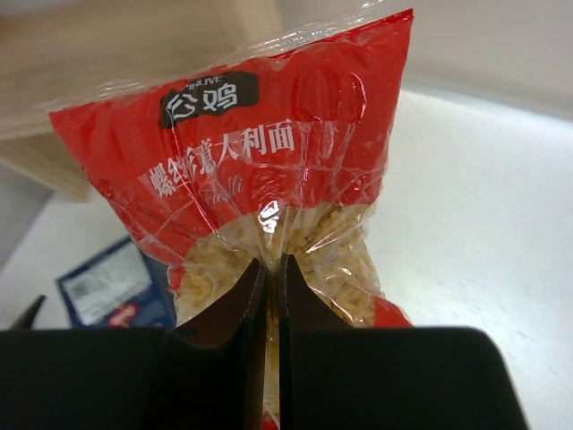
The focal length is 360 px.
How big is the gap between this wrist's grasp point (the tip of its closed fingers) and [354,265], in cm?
3.6

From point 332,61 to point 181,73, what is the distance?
0.290 m

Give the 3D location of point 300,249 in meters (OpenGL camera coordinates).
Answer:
(0.005, -0.013, -0.147)

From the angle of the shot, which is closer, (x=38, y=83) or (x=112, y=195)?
(x=112, y=195)

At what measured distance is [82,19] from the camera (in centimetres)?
45.3

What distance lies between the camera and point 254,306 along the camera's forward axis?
9.0 centimetres

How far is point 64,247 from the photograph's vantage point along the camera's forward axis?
60.3 cm

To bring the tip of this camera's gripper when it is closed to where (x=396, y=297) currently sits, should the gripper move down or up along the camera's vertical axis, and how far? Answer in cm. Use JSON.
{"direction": "down", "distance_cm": 8.7}

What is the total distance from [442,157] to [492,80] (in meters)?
0.132

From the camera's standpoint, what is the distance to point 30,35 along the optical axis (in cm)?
46.7

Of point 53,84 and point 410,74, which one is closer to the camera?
point 53,84

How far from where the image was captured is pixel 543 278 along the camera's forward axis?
0.441 m

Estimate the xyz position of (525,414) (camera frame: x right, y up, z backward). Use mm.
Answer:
(271, -224, -400)

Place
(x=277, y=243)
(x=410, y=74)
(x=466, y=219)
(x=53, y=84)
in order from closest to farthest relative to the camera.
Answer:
(x=277, y=243), (x=53, y=84), (x=466, y=219), (x=410, y=74)

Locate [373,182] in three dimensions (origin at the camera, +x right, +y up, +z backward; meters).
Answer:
(0.038, 0.016, -0.158)

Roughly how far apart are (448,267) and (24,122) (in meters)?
0.558

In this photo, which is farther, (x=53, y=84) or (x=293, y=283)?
(x=53, y=84)

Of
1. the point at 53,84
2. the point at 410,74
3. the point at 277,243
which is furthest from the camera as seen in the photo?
the point at 410,74

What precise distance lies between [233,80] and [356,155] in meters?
0.062

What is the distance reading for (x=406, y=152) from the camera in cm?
53.3

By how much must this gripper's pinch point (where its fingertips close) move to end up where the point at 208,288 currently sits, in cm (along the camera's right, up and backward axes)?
(-2.9, -1.1, -0.2)

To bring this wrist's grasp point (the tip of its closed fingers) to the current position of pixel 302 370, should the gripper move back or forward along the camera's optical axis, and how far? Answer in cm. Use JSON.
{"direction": "back", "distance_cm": 11.8}

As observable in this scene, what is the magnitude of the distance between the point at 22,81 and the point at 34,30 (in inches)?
3.31

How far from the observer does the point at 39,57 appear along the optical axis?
1.470ft

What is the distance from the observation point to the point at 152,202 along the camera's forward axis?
15.1cm

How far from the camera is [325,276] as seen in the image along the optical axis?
0.153 metres

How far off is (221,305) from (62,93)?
44.3 centimetres
